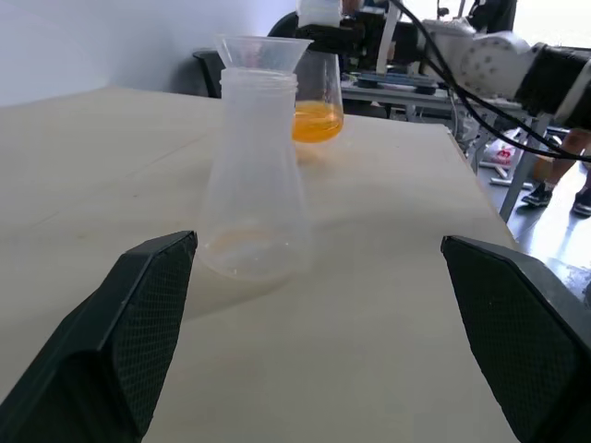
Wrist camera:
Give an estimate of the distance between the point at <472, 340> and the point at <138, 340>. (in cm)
7.3
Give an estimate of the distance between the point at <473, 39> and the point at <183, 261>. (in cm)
37.3
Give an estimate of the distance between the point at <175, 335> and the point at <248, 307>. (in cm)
14.1
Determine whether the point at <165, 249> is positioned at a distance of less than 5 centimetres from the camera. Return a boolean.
False
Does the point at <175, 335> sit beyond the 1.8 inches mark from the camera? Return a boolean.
True
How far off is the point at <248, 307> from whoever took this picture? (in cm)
22.3
